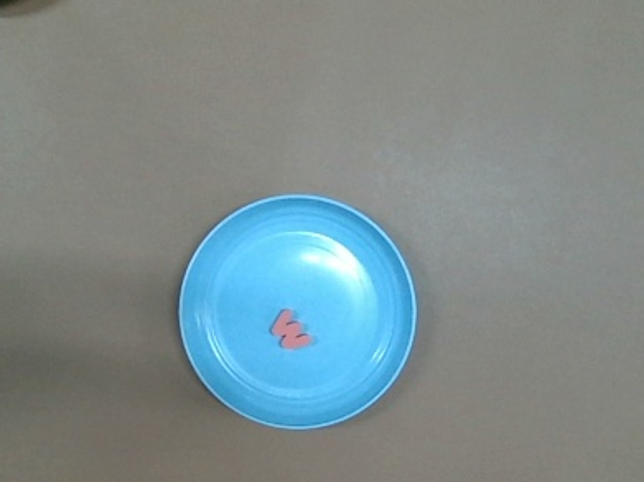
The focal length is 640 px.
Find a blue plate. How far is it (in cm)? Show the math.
Pixel: (298, 313)
Edges: (180, 312), (415, 312)
Span in the image = 415 − 180 = 235 px
Actual span ≈ 19.7 cm
Distance from the camera = focal length × actual span ÷ span in the image = 640 × 19.7 ÷ 235 = 53.7 cm
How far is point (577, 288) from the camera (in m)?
0.553
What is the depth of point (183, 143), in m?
0.541
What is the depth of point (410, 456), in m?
0.570
